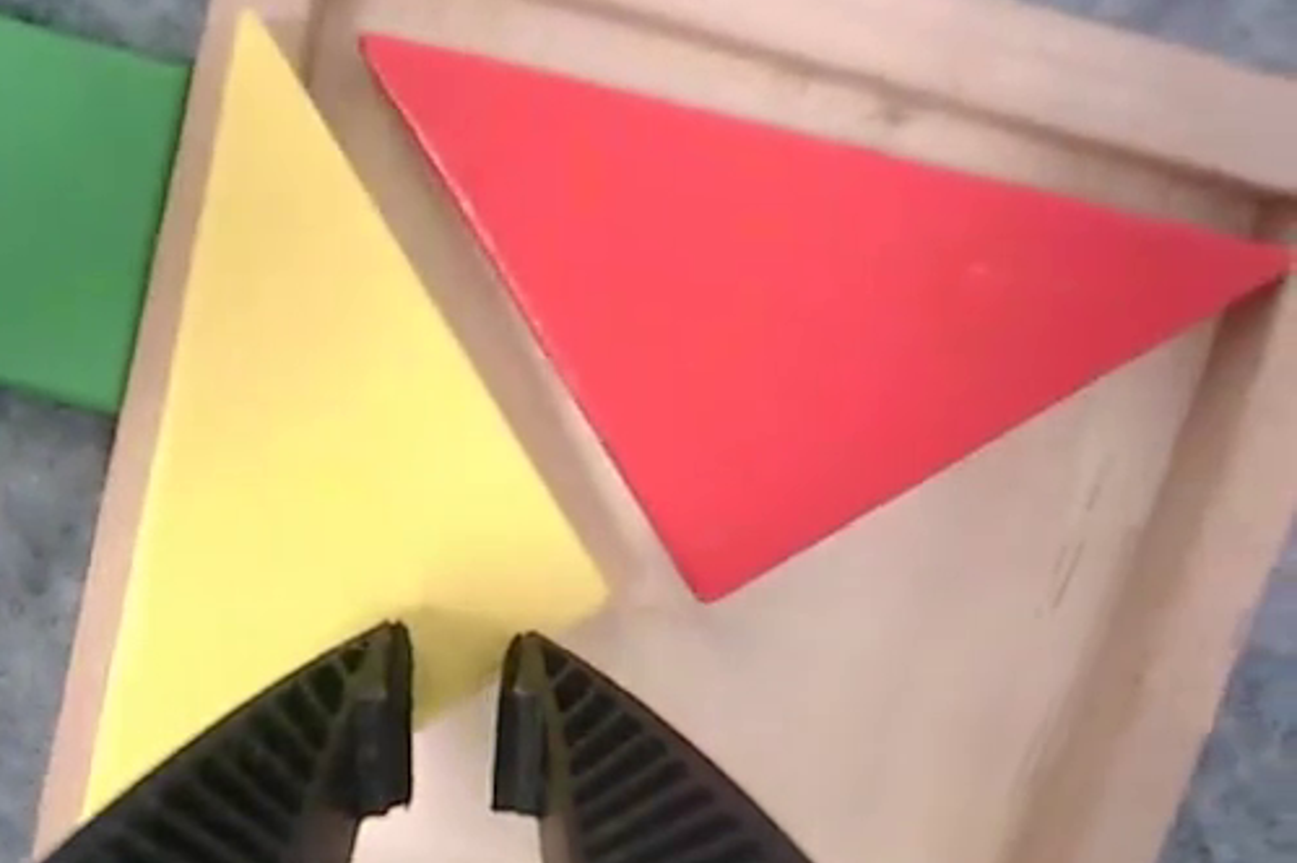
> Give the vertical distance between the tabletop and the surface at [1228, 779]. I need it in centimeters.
Roughly 0.0 cm
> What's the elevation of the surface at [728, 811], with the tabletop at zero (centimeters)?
Roughly 4.0 cm
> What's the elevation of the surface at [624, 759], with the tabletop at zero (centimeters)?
Roughly 3.3 cm
